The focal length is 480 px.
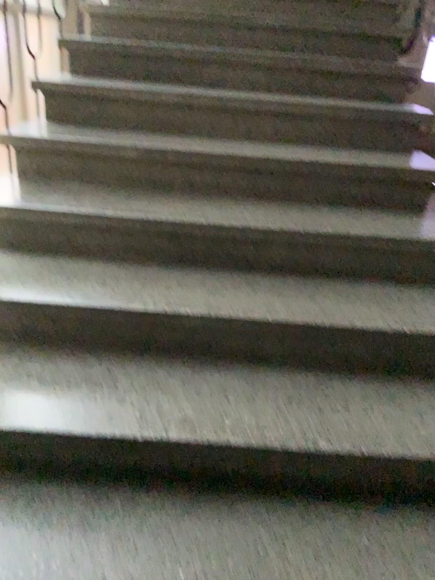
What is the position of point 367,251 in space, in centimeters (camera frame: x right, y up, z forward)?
(48, 10, 156)

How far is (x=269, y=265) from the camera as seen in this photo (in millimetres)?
1576

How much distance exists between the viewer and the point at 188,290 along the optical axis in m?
1.42

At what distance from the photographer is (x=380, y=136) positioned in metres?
1.98

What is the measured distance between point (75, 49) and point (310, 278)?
1.56 m

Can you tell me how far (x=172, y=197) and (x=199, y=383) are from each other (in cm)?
72

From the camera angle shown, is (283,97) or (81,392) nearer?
(81,392)

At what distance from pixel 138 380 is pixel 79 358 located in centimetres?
19

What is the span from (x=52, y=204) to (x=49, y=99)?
673mm

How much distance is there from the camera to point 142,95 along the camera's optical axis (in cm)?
198

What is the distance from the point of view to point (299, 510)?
1136 mm

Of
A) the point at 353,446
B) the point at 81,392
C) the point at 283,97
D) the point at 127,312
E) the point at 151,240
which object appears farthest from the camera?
the point at 283,97

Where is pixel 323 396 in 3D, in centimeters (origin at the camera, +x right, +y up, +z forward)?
(28, -30, 127)

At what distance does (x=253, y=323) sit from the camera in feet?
4.38

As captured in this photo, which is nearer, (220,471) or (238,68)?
(220,471)

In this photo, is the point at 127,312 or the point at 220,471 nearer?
the point at 220,471

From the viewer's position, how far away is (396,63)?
2.22 m

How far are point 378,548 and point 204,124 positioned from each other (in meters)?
1.57

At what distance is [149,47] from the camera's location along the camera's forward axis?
2193 millimetres

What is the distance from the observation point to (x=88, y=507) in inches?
43.1

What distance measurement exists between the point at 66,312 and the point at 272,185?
2.87ft

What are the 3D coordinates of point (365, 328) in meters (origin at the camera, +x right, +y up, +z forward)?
(0.41, -0.12, 1.32)

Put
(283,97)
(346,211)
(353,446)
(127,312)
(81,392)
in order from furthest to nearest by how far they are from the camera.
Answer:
(283,97)
(346,211)
(127,312)
(81,392)
(353,446)
